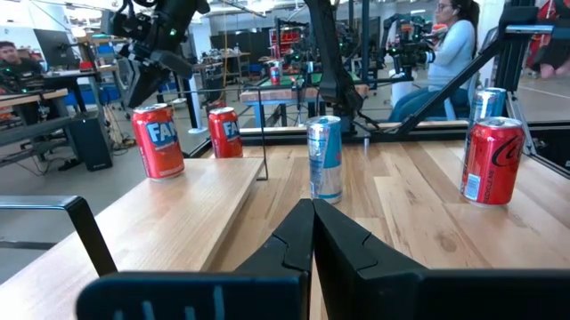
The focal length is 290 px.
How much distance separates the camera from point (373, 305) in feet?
0.17

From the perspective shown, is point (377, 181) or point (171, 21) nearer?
point (171, 21)

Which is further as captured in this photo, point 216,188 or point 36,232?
point 36,232

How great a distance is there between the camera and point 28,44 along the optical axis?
3.36 m

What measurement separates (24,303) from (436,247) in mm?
431

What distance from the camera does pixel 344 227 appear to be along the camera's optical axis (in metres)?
0.08

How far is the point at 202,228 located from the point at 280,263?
12.34 inches

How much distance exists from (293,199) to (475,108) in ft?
1.37

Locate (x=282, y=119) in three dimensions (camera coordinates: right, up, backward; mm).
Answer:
(-40, 408, -2733)

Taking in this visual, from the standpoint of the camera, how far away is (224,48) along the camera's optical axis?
12.640 ft

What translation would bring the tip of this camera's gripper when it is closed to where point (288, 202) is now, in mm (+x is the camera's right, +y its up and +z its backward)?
(-8, -47, -377)

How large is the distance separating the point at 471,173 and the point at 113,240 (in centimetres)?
49.1

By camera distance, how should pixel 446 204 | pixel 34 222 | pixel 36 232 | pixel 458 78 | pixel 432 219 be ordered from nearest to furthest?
1. pixel 432 219
2. pixel 446 204
3. pixel 458 78
4. pixel 36 232
5. pixel 34 222

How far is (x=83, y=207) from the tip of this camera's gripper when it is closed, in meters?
0.12

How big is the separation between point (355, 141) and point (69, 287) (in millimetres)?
631

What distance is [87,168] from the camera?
3.10 m

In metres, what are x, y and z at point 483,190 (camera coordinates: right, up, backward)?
(0.283, -0.041, -0.413)

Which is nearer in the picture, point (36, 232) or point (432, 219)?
point (432, 219)

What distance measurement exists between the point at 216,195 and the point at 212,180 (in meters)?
0.06

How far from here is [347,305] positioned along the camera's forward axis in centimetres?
6.5

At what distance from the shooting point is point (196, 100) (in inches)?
185.89

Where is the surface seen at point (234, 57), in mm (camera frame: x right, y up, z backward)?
(-693, 1397, -3811)

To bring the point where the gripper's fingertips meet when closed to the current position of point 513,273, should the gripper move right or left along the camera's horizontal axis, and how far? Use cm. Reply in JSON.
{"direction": "right", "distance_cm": 1.8}

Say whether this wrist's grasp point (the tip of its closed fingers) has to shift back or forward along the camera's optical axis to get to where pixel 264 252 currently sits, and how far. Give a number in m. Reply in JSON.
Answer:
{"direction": "back", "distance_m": 0.044}

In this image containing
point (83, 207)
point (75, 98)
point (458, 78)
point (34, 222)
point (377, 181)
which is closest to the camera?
point (83, 207)

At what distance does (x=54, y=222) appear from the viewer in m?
2.19

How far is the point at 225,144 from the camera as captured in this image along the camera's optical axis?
2.136 ft
